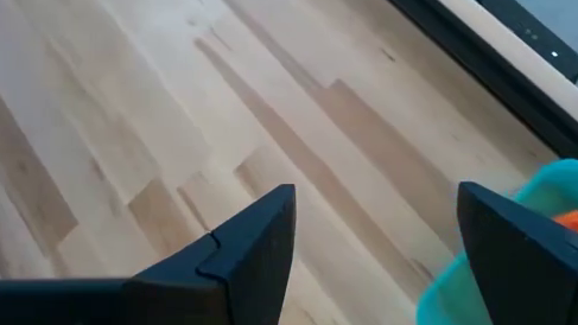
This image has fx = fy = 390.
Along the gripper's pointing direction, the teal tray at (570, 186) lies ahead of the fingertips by 4.8 inches.
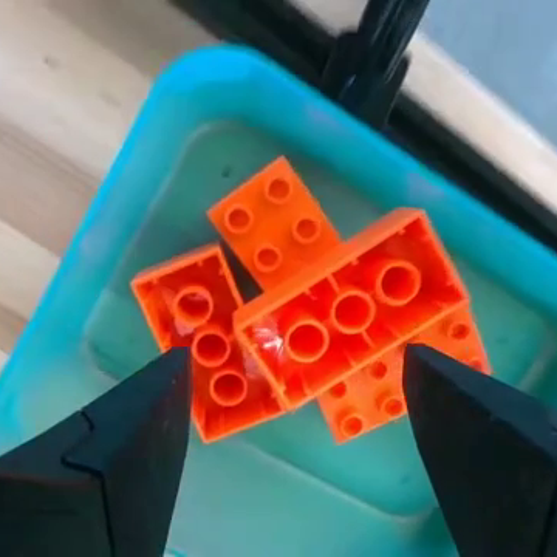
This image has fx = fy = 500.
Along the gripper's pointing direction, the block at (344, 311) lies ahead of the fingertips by 1.8 inches.
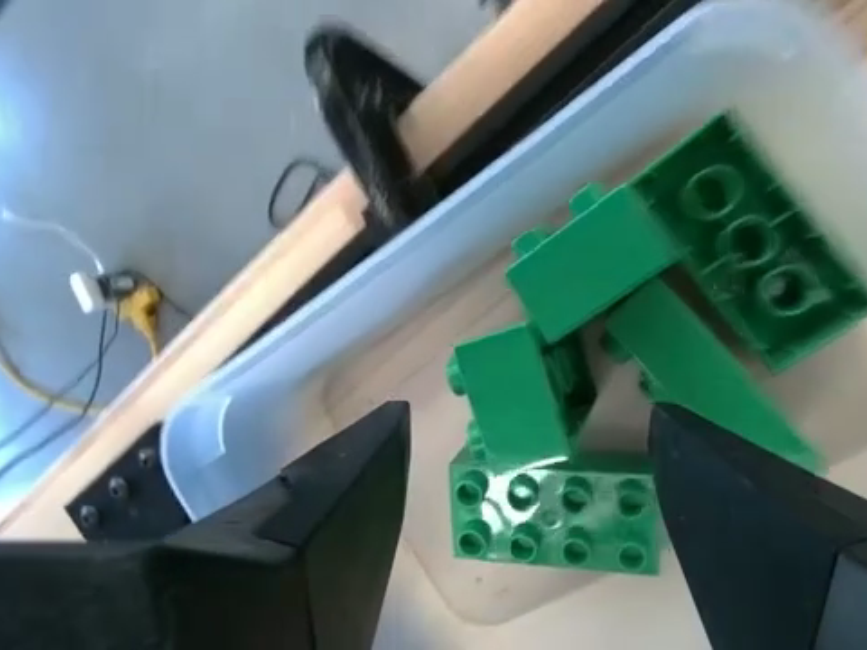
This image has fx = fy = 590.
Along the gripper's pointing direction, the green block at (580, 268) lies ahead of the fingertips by 0.9 inches.
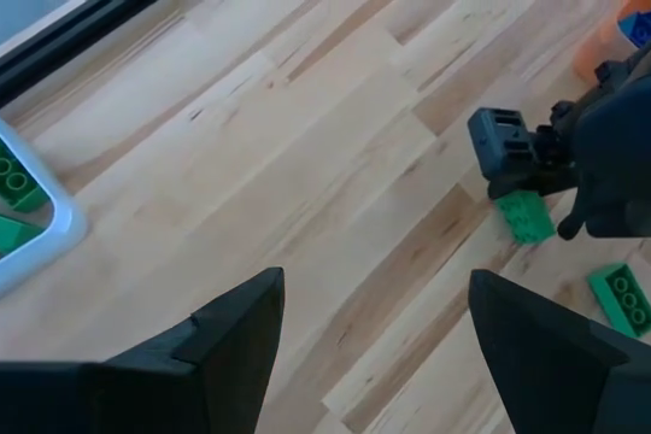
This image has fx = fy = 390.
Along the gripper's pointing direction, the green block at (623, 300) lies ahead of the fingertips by 8.8 inches.
